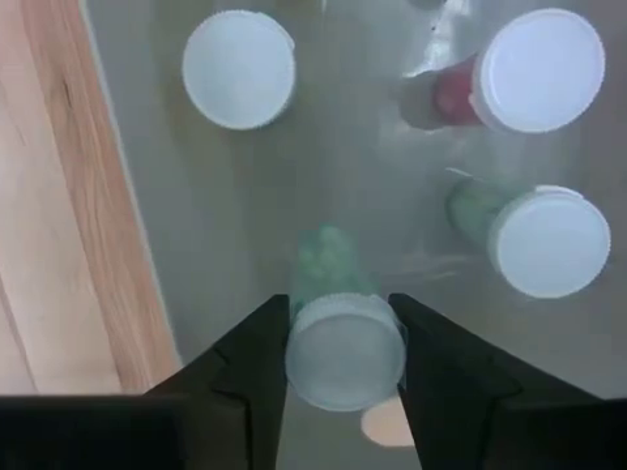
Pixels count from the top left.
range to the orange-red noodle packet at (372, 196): Not in frame.
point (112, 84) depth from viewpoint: 0.163 m.
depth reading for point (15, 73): 0.164 m.
